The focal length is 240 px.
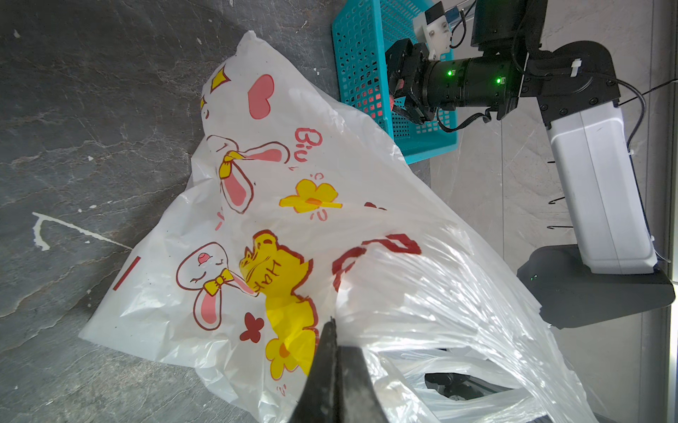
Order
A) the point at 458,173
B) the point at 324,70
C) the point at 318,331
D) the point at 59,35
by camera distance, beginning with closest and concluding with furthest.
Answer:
the point at 318,331
the point at 59,35
the point at 324,70
the point at 458,173

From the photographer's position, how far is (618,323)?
0.571m

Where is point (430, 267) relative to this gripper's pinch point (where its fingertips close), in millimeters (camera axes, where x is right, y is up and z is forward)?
(38, 25, 4)

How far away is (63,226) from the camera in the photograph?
170 millimetres

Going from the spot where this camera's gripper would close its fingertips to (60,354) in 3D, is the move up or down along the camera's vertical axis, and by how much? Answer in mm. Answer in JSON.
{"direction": "down", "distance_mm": 51}

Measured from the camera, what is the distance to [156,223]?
0.212m

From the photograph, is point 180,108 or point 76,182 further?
point 180,108

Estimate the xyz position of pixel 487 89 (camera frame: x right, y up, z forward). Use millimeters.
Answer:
(178, 126, 283)

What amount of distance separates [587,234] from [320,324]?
1.081 feet

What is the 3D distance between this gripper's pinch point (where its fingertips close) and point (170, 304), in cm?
18.0

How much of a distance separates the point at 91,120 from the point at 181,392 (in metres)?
0.236

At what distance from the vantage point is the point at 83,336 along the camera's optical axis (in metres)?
0.171

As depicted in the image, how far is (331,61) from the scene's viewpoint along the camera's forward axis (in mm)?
384

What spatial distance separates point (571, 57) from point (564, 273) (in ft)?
0.759

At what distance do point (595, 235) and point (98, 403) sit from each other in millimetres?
487

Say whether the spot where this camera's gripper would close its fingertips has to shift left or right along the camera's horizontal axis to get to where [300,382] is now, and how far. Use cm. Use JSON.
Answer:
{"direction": "left", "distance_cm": 1.9}

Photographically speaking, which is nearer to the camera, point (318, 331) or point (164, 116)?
point (318, 331)

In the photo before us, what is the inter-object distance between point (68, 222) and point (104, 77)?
10.8 cm

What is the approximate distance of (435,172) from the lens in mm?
798

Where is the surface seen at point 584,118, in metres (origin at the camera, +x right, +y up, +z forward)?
(0.246, 0.078, 0.236)

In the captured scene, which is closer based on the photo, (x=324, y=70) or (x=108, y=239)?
(x=108, y=239)

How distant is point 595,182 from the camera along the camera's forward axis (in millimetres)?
246

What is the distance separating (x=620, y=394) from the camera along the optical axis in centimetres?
59.2

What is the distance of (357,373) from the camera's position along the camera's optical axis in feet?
0.225

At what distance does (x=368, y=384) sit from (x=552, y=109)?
319mm

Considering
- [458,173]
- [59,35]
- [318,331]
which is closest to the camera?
[318,331]

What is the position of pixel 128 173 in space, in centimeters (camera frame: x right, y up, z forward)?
(-17.5, 2.3, 19.7)
